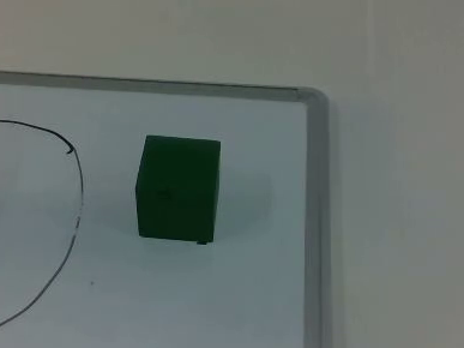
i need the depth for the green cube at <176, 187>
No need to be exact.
The distance between the lens and the green cube at <176, 187> is 45 cm.
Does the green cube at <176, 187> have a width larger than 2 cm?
Yes.
